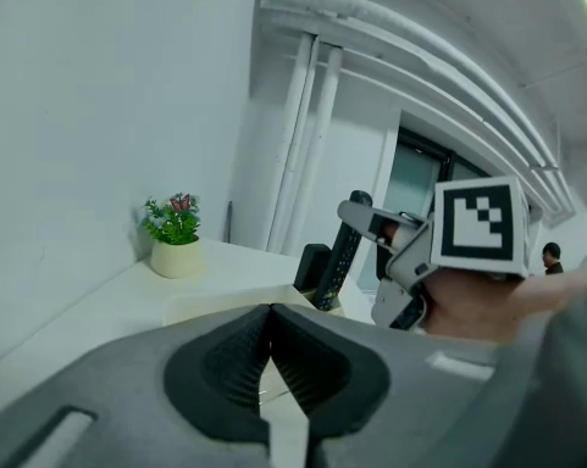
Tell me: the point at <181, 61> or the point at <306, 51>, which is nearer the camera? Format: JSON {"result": "point at <181, 61>"}
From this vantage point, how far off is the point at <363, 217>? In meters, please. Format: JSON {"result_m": 0.200}
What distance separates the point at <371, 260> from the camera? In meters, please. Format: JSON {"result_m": 1.877}
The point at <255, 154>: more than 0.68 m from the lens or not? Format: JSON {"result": true}
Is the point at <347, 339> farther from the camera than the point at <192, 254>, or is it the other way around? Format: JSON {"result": "point at <192, 254>"}
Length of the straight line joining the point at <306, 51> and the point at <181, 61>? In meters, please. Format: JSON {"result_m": 0.933}
